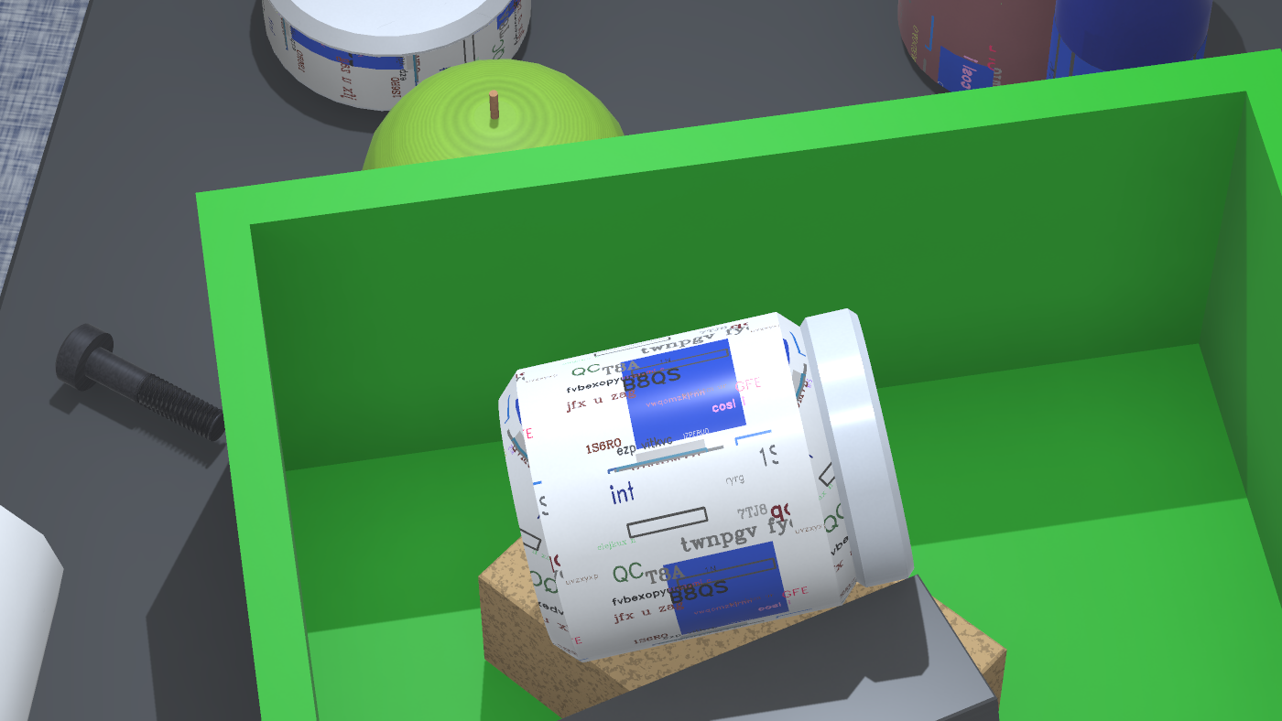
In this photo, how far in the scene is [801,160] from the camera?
1040mm

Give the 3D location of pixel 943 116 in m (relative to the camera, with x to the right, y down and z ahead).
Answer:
(0.082, -0.066, 1.043)

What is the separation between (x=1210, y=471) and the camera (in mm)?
1115

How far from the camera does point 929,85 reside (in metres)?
1.206

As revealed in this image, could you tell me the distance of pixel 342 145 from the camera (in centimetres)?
119.3

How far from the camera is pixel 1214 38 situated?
1.217 m

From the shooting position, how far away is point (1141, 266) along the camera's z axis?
43.55 inches

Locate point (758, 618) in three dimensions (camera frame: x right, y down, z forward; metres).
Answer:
(0.030, 0.065, 0.973)

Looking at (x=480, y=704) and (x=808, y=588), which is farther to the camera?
(x=480, y=704)

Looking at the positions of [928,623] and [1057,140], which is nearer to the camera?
[928,623]

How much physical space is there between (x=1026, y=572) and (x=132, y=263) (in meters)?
0.289

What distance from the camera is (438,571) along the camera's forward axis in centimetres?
109.7

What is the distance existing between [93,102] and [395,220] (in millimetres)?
207

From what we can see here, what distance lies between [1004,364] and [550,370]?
206mm

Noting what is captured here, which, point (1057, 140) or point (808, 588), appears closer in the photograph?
point (808, 588)

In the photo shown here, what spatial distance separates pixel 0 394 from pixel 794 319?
238mm

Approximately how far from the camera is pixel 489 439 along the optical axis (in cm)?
112.2

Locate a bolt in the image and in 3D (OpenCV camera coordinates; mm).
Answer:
(132, 382), at (-149, 6, 1124)
